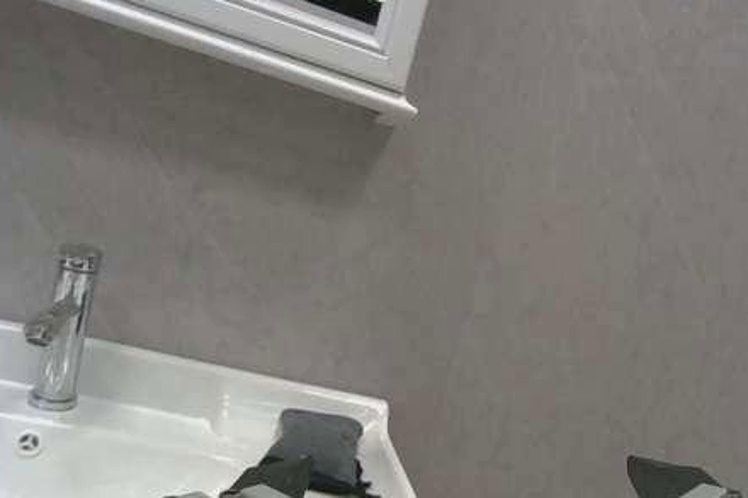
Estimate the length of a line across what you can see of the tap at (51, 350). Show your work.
Actual size ≈ 19.2 cm
Edges: (41, 408), (70, 244)
Size in pixels = √((70 − 41)² + (408 − 244)²) = 167 px
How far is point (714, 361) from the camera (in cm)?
104.5
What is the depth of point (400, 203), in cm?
88.6
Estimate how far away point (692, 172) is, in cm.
98.4
